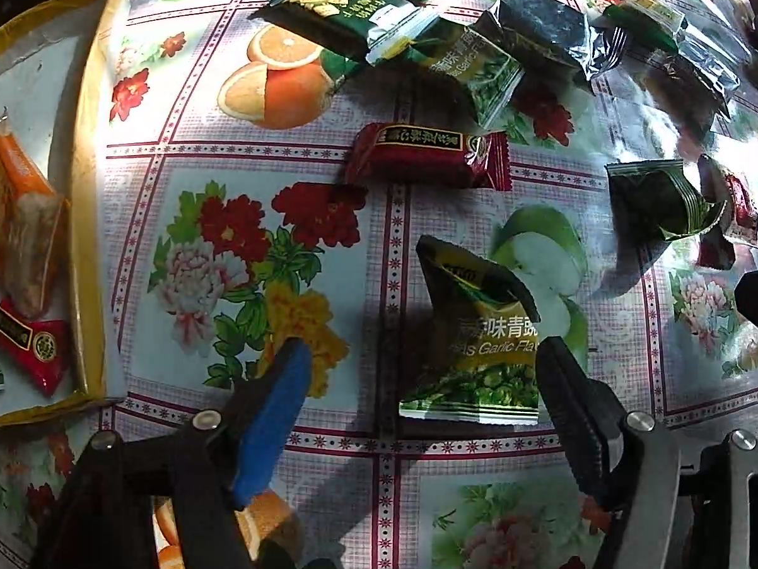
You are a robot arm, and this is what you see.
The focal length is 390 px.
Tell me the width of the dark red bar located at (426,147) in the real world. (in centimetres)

About 2.4 centimetres.

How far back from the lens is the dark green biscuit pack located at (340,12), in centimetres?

About 19.6 centimetres.

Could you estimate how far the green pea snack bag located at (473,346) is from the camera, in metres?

About 0.119 metres.

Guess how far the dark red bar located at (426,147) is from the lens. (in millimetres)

About 158 millimetres.

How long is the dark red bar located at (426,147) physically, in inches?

About 2.8 inches.

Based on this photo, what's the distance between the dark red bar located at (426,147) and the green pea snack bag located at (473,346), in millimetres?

About 84 millimetres.

